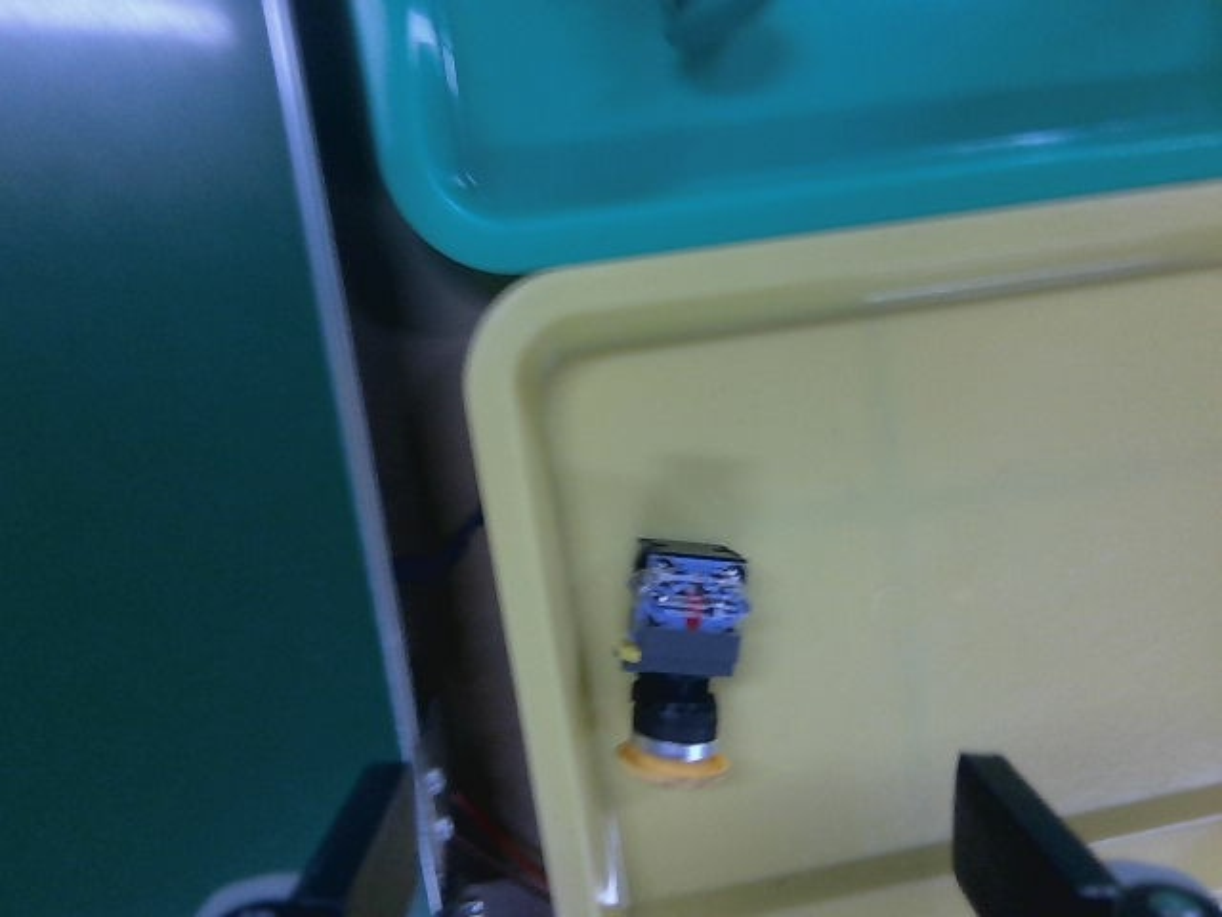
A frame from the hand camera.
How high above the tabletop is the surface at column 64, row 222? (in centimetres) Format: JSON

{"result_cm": 0.0}

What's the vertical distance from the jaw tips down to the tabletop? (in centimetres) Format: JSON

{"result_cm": 7.7}

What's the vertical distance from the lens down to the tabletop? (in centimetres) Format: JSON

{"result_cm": 22.7}

